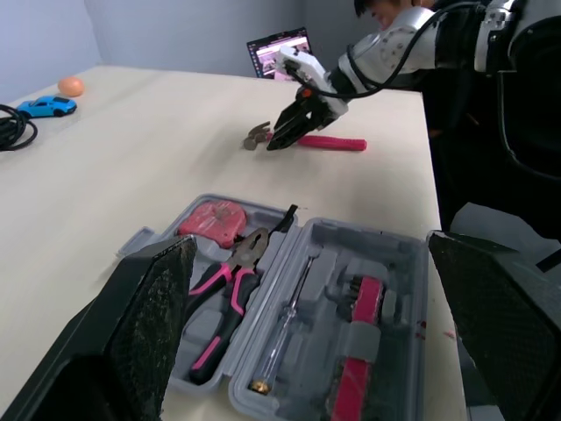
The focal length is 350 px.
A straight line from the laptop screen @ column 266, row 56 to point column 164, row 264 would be 94.6 cm long.
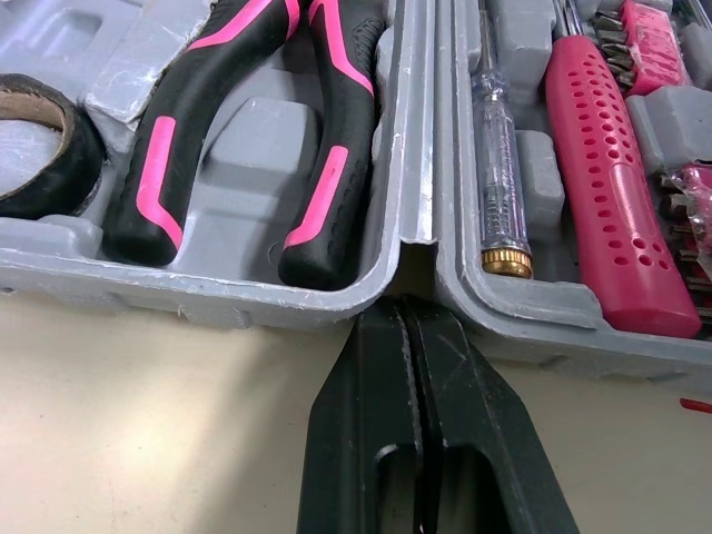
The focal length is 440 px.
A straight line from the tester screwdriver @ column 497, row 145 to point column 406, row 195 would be 3.3 cm long.
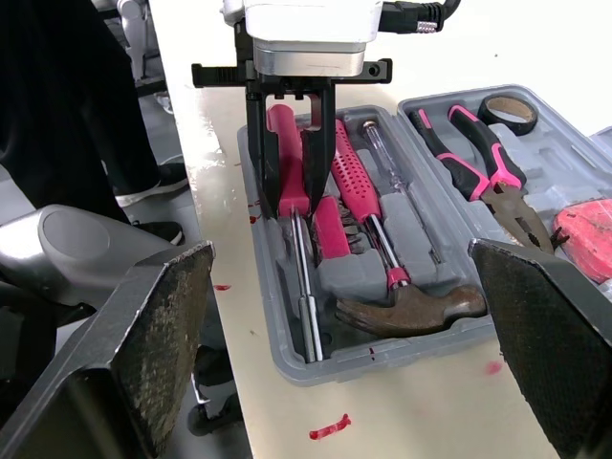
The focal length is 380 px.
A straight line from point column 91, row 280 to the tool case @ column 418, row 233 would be 28.4 cm long.
